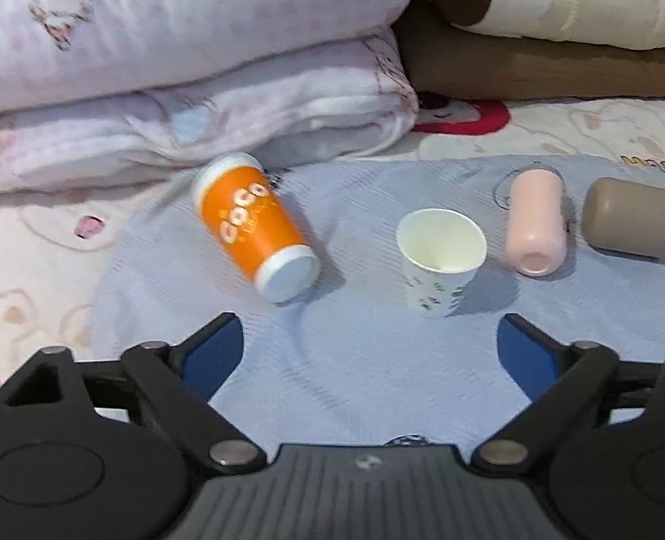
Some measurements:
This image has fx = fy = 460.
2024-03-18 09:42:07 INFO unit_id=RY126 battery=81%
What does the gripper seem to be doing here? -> It seems to be getting ready to pick up or move one of the cups on the cloth.
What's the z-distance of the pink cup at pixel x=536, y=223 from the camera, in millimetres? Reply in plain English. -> Close to 393 millimetres.
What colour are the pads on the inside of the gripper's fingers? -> Dark blue
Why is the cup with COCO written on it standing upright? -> It isn't upright; the cup with COCO on it is lying on its side.
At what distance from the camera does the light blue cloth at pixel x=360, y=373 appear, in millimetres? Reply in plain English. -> Around 377 millimetres.
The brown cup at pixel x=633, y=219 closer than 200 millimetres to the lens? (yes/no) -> no
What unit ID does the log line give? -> RY126
